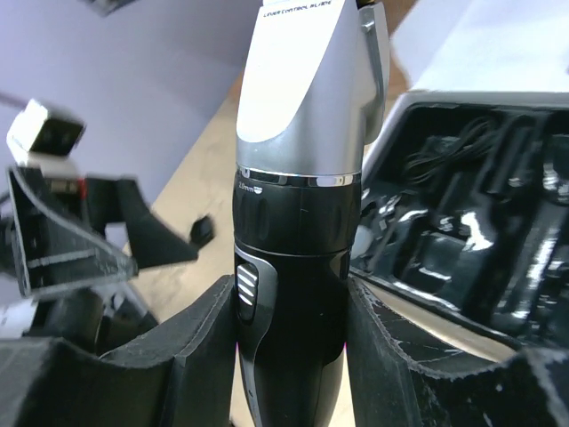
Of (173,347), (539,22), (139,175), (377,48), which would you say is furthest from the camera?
(139,175)

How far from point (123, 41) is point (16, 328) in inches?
20.25

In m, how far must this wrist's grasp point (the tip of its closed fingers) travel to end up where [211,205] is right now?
0.53

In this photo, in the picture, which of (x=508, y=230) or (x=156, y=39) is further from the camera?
(x=156, y=39)

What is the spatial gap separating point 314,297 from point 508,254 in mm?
232

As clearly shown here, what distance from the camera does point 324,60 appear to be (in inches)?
3.84

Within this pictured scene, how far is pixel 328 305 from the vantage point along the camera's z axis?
0.11m

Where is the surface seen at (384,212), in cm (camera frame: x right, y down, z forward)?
(9.5, -0.1, 36.5)

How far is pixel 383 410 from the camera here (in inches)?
2.73

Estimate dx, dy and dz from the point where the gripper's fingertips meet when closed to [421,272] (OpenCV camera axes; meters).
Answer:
(0.112, 0.021, 0.171)

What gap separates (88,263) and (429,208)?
0.28 m

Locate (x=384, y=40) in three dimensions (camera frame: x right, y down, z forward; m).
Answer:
(0.028, -0.048, 0.106)

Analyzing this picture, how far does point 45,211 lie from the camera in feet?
0.96

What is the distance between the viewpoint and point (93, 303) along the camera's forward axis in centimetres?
52.2

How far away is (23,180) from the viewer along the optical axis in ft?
0.96

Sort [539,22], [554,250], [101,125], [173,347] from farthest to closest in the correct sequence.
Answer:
[101,125] > [539,22] > [554,250] > [173,347]

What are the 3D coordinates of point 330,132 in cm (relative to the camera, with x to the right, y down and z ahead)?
(1.2, -2.1, 10.1)

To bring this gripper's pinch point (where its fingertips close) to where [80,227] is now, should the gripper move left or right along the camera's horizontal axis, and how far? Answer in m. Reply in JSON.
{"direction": "left", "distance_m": 0.156}

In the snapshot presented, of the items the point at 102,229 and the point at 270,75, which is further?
the point at 102,229

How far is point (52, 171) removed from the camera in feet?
1.14

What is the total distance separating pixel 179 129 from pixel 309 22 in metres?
0.77

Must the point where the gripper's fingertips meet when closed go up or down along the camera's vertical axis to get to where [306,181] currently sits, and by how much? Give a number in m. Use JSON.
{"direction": "up", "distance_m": 0.037}

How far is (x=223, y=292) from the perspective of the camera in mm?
118

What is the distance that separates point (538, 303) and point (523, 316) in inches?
0.52

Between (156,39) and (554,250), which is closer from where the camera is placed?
(554,250)

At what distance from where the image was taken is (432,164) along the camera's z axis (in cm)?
37.5

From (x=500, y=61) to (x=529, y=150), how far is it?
10.6cm
